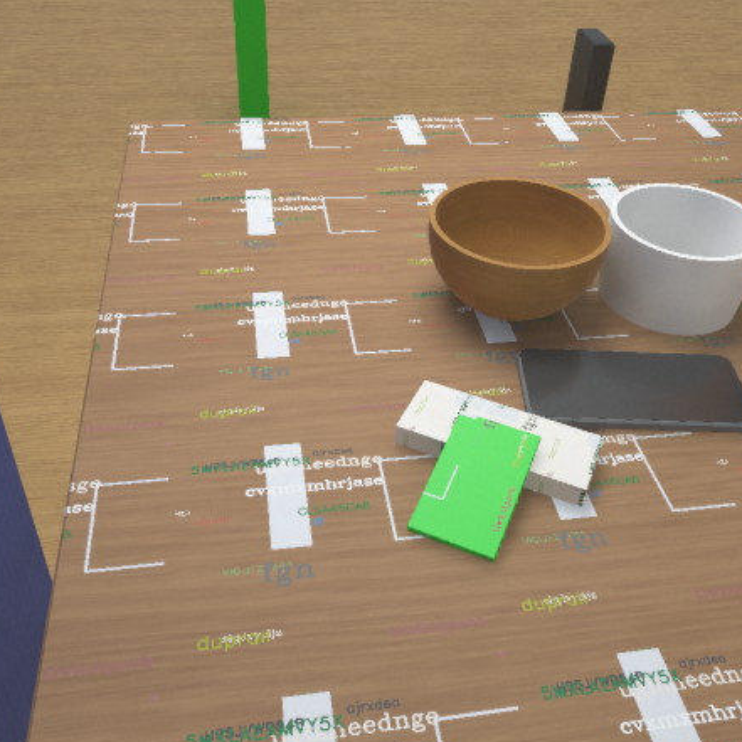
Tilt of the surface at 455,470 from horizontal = 14°
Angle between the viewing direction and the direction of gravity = 50°
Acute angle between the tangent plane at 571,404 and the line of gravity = 90°
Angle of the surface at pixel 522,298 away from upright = 15°
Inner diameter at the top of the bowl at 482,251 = 122 mm
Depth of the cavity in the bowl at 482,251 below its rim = 64 mm
